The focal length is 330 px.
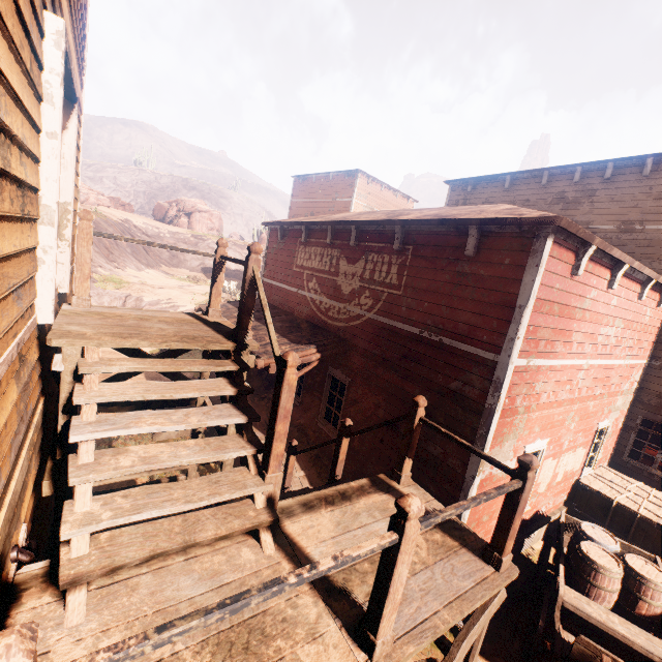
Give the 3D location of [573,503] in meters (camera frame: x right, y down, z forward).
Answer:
(6.41, 4.55, 8.74)

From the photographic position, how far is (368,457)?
7562 mm

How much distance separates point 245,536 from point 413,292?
5210mm

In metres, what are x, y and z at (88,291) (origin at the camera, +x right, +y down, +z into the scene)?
(-3.02, -0.50, 4.12)

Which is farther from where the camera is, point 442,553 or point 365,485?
point 365,485

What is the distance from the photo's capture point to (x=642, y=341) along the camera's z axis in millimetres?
8984

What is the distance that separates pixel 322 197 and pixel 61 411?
2749cm

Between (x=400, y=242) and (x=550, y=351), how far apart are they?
138 inches

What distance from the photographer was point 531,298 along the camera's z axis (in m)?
4.94

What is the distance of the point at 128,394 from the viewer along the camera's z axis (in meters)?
2.97

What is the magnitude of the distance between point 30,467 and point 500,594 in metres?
4.56

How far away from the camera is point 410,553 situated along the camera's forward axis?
2172 millimetres

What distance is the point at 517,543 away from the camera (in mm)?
7891

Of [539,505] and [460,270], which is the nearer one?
[460,270]

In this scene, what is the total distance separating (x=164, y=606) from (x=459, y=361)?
16.7 ft

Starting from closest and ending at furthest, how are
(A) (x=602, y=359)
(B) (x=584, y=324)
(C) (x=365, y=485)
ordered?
(C) (x=365, y=485) → (B) (x=584, y=324) → (A) (x=602, y=359)

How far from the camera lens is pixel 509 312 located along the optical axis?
203 inches

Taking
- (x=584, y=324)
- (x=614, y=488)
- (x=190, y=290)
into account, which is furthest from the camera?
(x=190, y=290)

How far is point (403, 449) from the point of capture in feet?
13.9

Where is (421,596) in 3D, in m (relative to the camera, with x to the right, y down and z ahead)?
(0.76, 2.23, 2.78)

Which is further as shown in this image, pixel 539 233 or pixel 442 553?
pixel 539 233

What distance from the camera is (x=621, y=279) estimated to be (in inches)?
271

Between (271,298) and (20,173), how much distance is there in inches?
405
